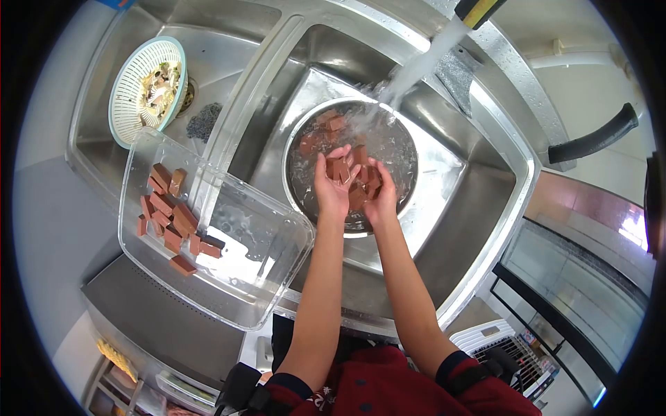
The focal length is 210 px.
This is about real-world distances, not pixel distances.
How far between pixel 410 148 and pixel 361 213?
167mm

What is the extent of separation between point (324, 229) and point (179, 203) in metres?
0.243

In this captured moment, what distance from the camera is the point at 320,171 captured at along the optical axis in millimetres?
351

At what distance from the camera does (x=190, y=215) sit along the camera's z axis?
0.892 ft

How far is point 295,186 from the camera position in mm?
402

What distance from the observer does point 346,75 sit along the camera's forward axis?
0.407 m

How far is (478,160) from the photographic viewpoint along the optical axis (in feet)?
1.591

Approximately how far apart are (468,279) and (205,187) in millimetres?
547

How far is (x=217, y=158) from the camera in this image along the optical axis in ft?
0.879

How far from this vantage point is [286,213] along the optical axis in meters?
0.254

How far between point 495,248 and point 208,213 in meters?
0.571

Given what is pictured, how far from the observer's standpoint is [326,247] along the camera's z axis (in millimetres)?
337

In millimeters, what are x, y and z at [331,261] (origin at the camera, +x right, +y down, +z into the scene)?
(-10, 86, 331)

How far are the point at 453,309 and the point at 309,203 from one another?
42.0 centimetres

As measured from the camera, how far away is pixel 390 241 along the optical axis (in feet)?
1.186

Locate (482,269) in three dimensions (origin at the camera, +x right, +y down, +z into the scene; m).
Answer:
(0.329, 0.143, 0.388)

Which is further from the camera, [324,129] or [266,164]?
[266,164]

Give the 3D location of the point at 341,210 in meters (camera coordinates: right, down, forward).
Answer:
(0.007, 0.005, 0.363)

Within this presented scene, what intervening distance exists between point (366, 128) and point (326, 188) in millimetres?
141
